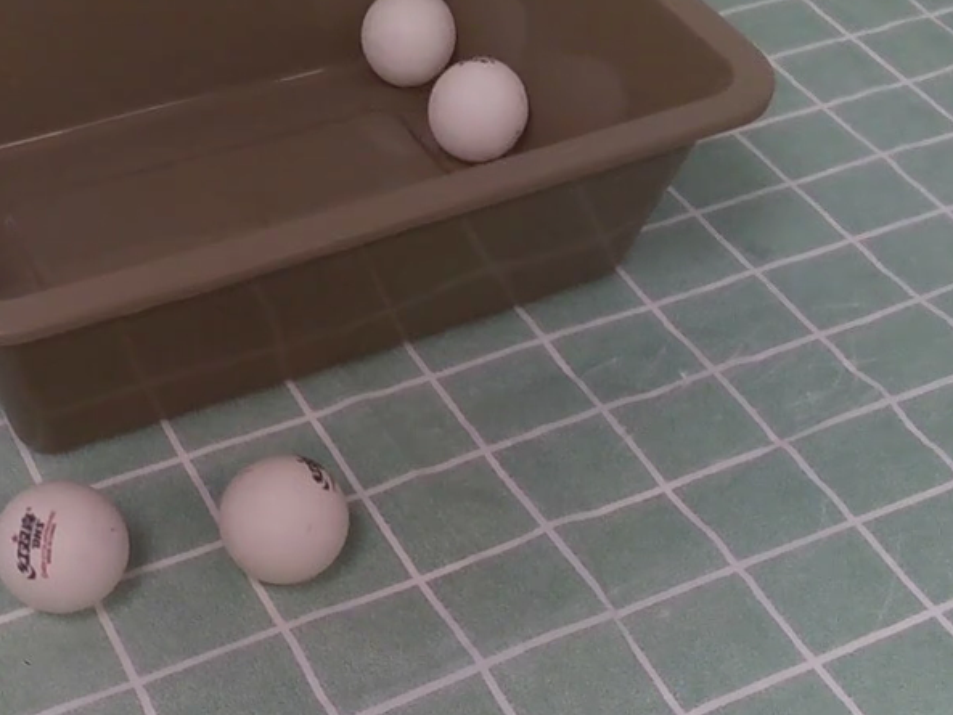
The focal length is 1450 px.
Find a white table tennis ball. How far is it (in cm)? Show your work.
Position in the image: (283, 516)
Endpoints: (247, 467), (319, 573)
Size in the image = √((319 - 247)² + (573 - 467)²) = 128 px
Actual size ≈ 3.9 cm
Depth = focal length · actual size / size in the image = 1450 · 3.9 / 128 = 44.2 cm
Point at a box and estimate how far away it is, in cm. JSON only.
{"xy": [161, 208], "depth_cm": 56.8}
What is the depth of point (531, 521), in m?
0.475
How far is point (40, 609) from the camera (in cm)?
42.8
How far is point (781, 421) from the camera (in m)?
0.514
